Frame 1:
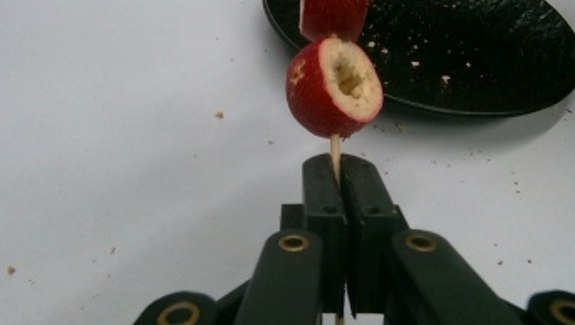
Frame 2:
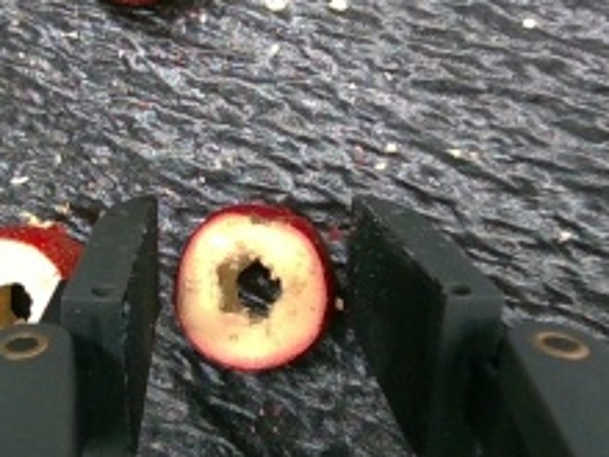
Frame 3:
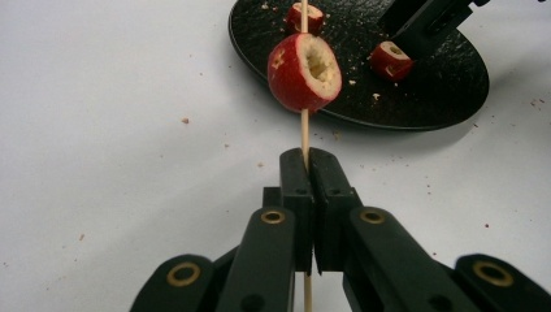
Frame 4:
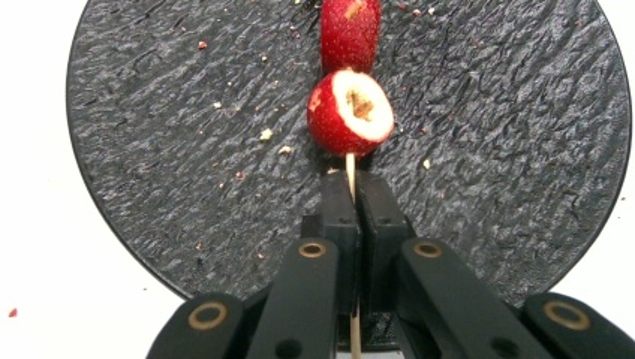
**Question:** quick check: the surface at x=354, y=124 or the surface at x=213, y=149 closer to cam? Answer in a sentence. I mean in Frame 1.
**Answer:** The surface at x=354, y=124 sits closer.

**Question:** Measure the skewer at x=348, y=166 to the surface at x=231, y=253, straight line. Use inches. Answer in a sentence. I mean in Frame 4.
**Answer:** It's about 1.8 inches.

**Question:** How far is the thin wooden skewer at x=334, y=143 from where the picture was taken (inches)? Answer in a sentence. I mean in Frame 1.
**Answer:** It's roughly 3.9 inches from the lens.

